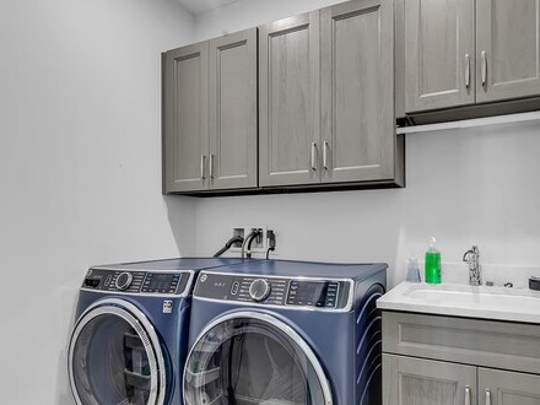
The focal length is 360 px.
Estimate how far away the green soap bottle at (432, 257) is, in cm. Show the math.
Edges: (433, 237), (432, 284)
Actual size ≈ 24.8 cm
Size in the image = sqrt((433 - 432)^2 + (284 - 237)^2) = 47 px
Distance = focal length * actual size / size in the image = 360 * 24.8 / 47 = 190.0 cm
